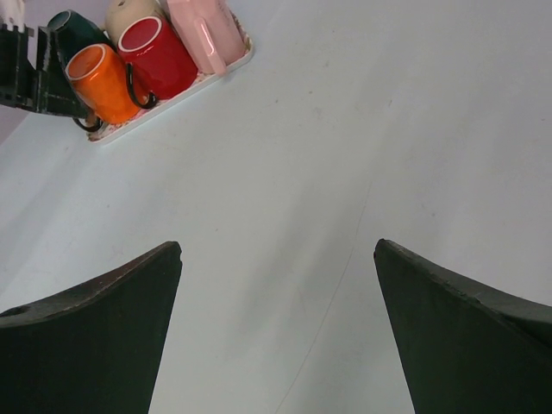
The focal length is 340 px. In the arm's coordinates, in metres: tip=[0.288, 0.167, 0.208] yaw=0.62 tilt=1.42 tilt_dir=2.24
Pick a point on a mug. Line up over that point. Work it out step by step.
Mug: at (203, 23)
Going straight down, the gripper lands at: (341, 326)
Error right in the picture ≈ -0.130 m
Error up in the picture ≈ 0.373 m
Picture right, in the arm's axes = (cos(yaw), sin(yaw)) = (cos(0.62), sin(0.62)) = (0.814, 0.581)
Picture up, in the arm's axes = (-sin(yaw), cos(yaw)) = (-0.581, 0.814)
Move = error right × picture right + error up × picture up = -0.130 × (0.814, 0.581) + 0.373 × (-0.581, 0.814) = (-0.323, 0.228) m
New position = tip + move = (0.288, 0.167) + (-0.323, 0.228) = (-0.035, 0.395) m
Distance to move = √((-0.323)² + 0.228²) = 0.395 m
Lined up already (within 0.02 m)? 0.395 ≥ 0.02, so no
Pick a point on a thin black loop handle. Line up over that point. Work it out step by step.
Thin black loop handle: at (152, 99)
Going straight down, the gripper lands at: (341, 326)
Error right in the picture ≈ -0.248 m
Error up in the picture ≈ 0.338 m
Picture right, in the arm's axes = (cos(yaw), sin(yaw)) = (cos(0.62), sin(0.62)) = (0.814, 0.581)
Picture up, in the arm's axes = (-sin(yaw), cos(yaw)) = (-0.581, 0.814)
Move = error right × picture right + error up × picture up = -0.248 × (0.814, 0.581) + 0.338 × (-0.581, 0.814) = (-0.398, 0.131) m
New position = tip + move = (0.288, 0.167) + (-0.398, 0.131) = (-0.110, 0.298) m
Distance to move = √((-0.398)² + 0.131²) = 0.419 m
Lined up already (within 0.02 m)? 0.419 ≥ 0.02, so no
